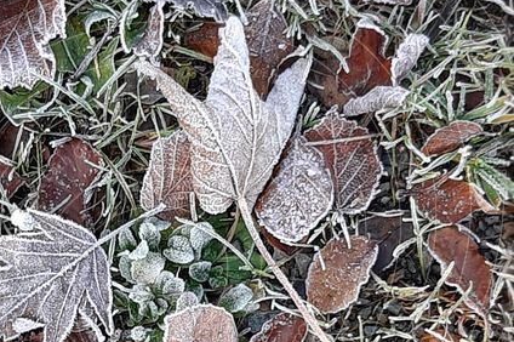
Could you estimate how far the frost-covered leaf at 233,124 is from the camera, in cm? Just the number. Answer: 73.0
Measure the spot at pixel 327,332 to the frost-covered leaf at 233,124, straight line. In cm, please. Just the number. Answer: 12.4
What's the distance from my viewpoint to the spot at pixel 327,332, in cm? Just the number. Answer: 74.5
Give the depth of the spot at pixel 412,305 relative to the camera. In cm, please. Just the number. Answer: 74.3
Please report the distance between the lens and the spot at pixel 373,340. In cm, please. Just the number. Answer: 74.4
